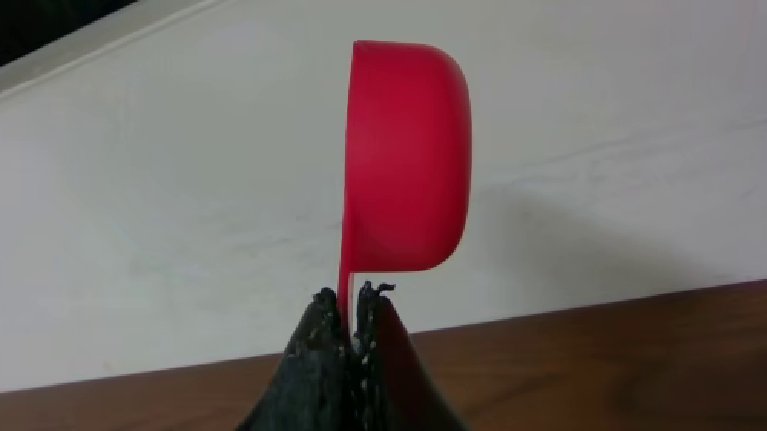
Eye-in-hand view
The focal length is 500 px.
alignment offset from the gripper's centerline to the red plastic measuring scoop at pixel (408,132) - 0.013 m right / 0.038 m up
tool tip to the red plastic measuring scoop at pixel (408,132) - 0.043 m
